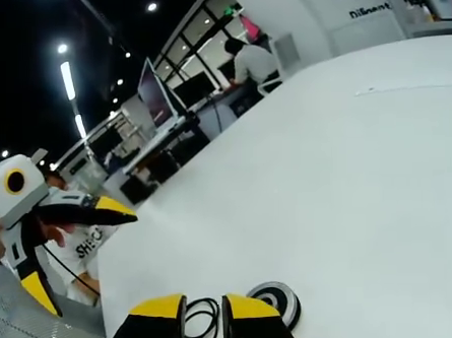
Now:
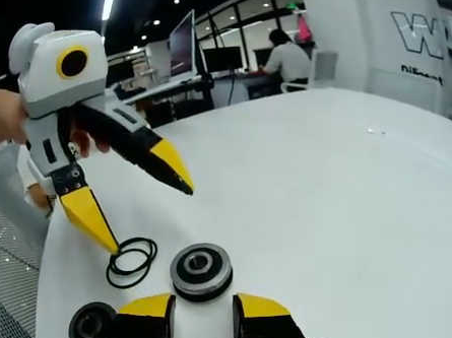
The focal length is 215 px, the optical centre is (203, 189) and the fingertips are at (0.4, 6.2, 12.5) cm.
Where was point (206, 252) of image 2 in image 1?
[269, 292]
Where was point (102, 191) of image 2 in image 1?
[129, 261]
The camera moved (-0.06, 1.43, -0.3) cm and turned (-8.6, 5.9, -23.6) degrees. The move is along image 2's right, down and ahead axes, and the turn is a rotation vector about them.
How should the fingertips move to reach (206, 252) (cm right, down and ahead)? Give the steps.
In image 1: (269, 292)
Lens distortion: too large to triangulate
Estimated depth: about 14.7 cm
Right of the camera = (x - centre x) * depth / focal length = (206 - 203) * 14.7 / 215 = 0.2 cm
Down from the camera = (y - centre y) * depth / focal length = (252 - 189) * 14.7 / 215 = 4.3 cm
Offset = (right, down, depth) - fingertips = (0.2, 4.3, 14.7) - (0.4, 6.2, 12.5) = (-0.2, -1.9, 2.2) cm
If I closed now, would that point be between the fingertips? no
